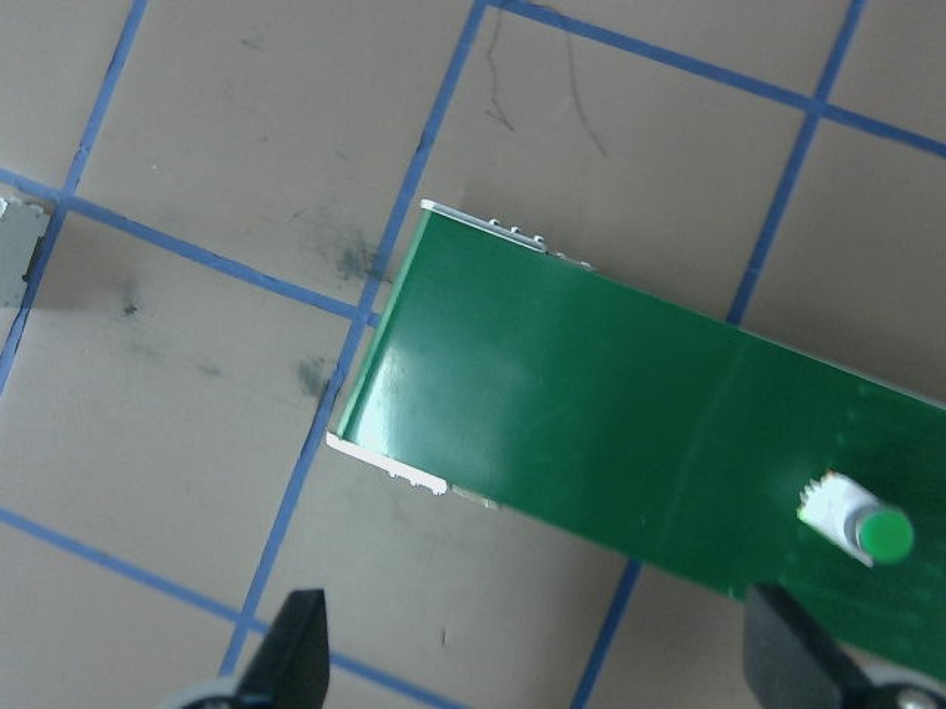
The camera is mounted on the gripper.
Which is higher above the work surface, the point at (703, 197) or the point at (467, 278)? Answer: It's the point at (467, 278).
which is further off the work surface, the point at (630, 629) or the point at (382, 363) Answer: It's the point at (382, 363).
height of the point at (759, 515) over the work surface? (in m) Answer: It's 0.074 m up.
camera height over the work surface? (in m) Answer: It's 0.476 m up.
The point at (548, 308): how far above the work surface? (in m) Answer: It's 0.072 m up.
